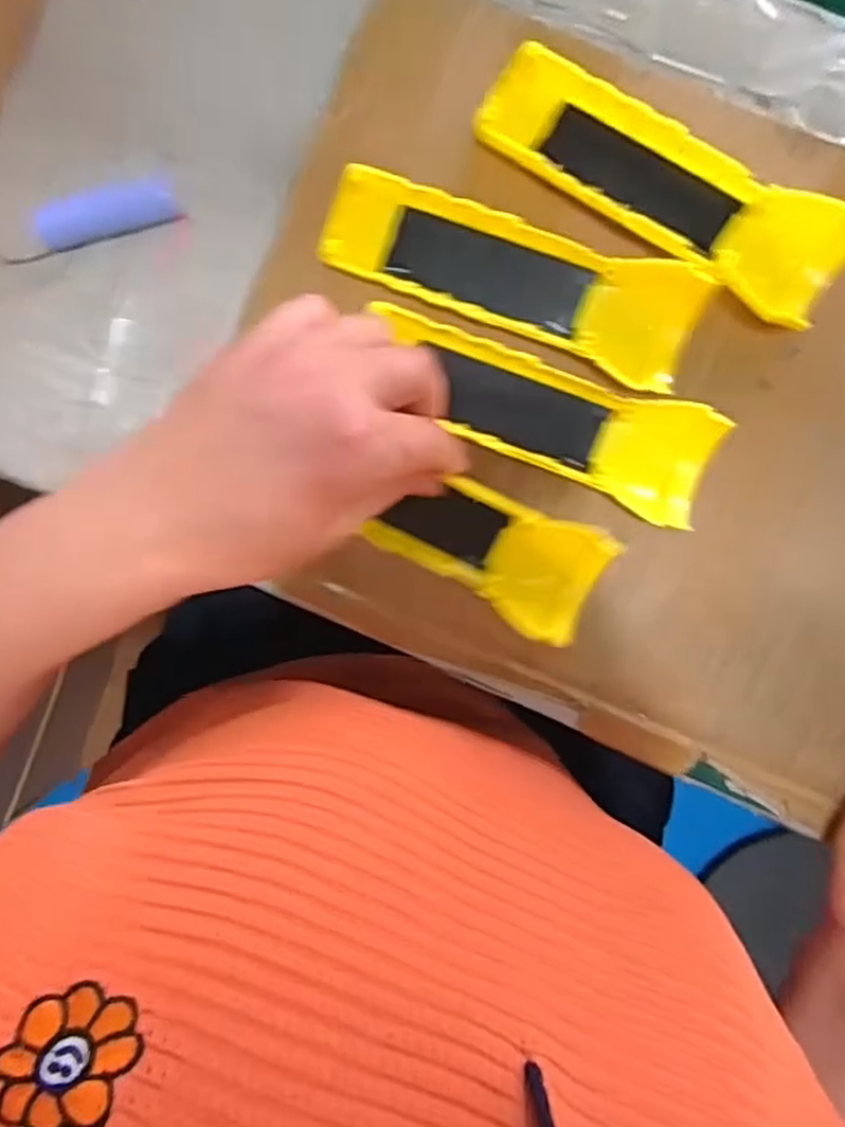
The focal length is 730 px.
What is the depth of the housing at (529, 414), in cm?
32.3
